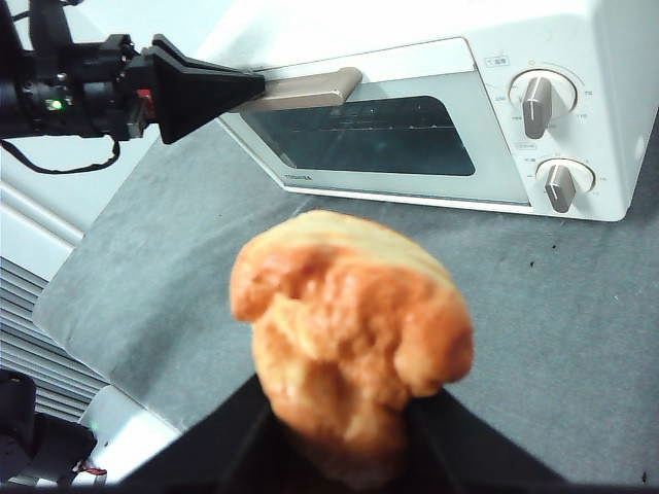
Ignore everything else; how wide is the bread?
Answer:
approximately 41 mm
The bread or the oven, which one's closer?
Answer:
the bread
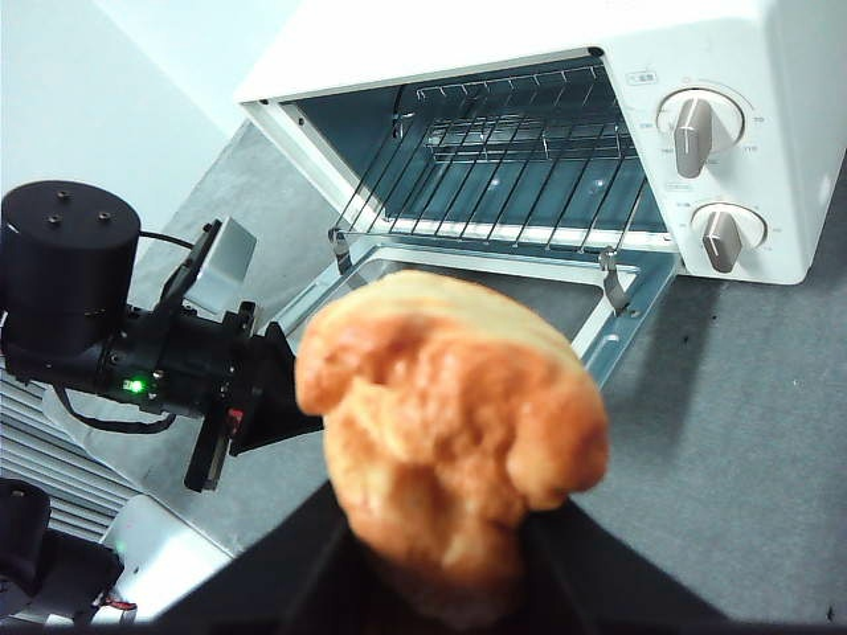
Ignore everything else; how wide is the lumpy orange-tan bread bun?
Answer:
approximately 41 mm
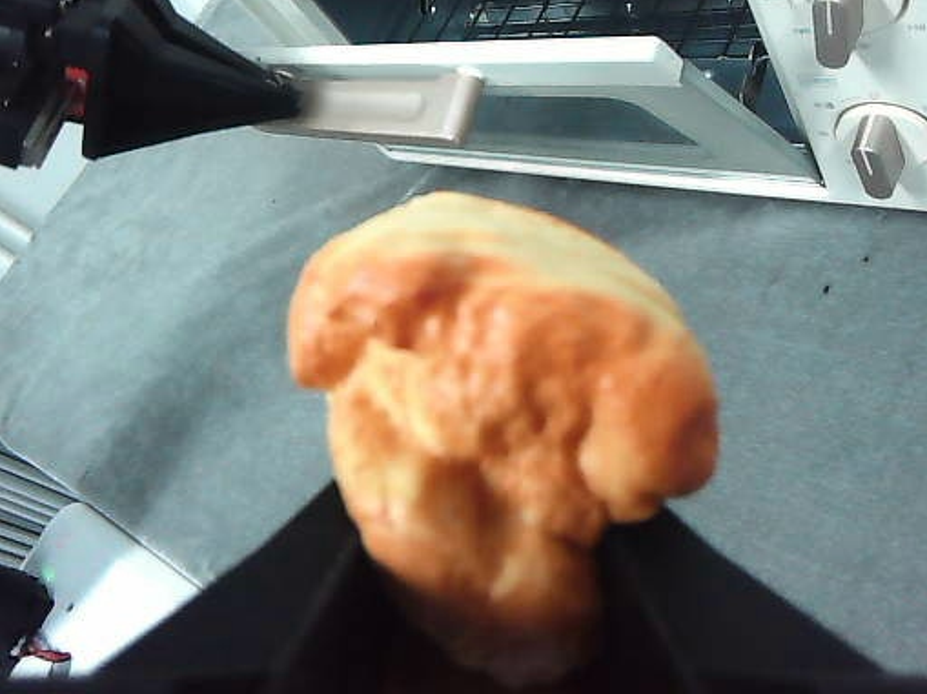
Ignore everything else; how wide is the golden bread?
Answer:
approximately 41 mm
